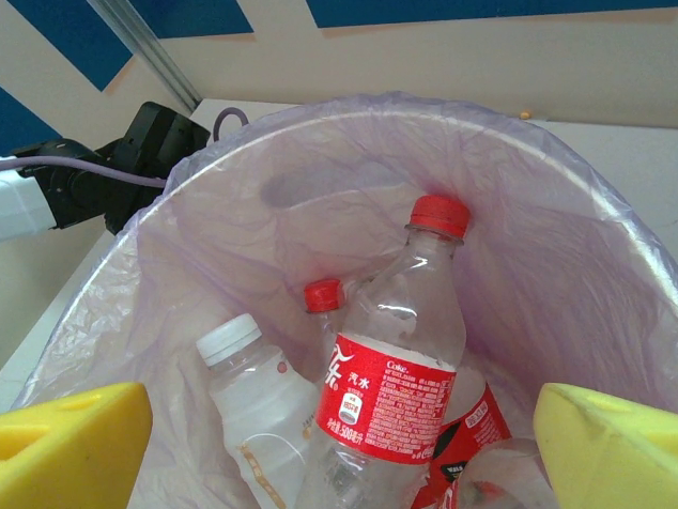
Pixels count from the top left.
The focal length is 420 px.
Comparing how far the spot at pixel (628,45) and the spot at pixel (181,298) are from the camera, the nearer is the spot at pixel (181,298).
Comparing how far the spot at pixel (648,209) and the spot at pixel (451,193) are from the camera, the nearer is the spot at pixel (451,193).
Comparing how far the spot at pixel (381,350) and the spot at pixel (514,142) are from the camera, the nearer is the spot at pixel (514,142).
